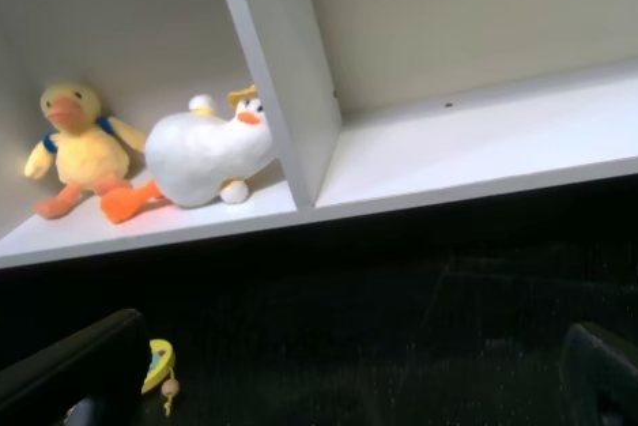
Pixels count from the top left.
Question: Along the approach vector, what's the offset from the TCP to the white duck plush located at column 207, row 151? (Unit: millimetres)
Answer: 237

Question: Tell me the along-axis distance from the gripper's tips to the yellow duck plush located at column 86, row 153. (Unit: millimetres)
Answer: 315

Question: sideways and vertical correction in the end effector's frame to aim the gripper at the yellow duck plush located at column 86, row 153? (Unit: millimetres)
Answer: left by 272, down by 102

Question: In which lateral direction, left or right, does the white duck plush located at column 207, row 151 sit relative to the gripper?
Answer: left

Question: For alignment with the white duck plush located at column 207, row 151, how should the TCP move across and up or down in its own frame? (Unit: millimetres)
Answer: left by 122, down by 65

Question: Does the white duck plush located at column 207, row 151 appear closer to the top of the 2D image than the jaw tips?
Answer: yes

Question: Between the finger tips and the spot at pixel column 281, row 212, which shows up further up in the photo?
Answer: the spot at pixel column 281, row 212

